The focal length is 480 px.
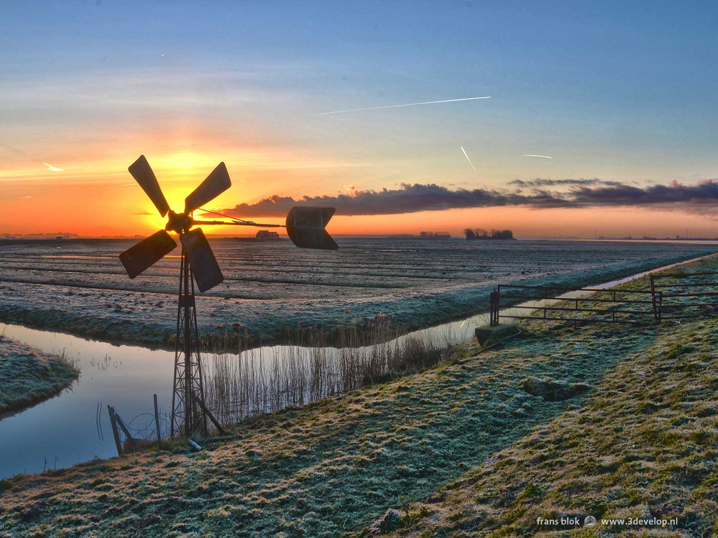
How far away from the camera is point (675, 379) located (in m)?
11.2

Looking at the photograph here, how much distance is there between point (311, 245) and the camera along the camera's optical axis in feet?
38.4

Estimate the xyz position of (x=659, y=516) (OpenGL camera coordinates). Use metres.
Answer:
(3.53, -2.93, -5.78)

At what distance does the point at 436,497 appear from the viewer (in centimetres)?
790

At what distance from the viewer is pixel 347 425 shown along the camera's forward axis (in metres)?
11.7

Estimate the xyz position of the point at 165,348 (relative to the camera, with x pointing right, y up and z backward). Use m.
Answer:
(-9.62, -3.98, -23.54)

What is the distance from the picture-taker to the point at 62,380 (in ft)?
59.5

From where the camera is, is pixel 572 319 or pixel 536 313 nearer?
pixel 572 319

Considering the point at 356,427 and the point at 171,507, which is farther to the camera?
the point at 356,427

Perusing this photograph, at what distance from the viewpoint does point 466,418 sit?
444 inches

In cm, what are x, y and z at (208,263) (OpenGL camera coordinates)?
(-359, 12, -1135)

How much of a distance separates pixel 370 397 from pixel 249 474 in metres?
5.17

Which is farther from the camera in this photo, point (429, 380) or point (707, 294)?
point (707, 294)

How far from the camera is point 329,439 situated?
11.0 metres

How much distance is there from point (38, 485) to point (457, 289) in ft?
108

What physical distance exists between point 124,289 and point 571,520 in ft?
143

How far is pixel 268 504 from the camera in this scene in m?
8.10

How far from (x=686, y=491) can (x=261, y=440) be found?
8.42 m

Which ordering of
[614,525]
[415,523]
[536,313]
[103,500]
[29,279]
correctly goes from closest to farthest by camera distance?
[614,525], [415,523], [103,500], [536,313], [29,279]

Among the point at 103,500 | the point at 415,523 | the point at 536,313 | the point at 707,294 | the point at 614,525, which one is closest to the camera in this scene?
the point at 614,525

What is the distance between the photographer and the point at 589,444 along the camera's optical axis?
8.63 metres

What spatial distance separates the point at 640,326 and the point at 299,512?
16306 millimetres

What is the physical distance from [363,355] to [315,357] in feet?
6.59
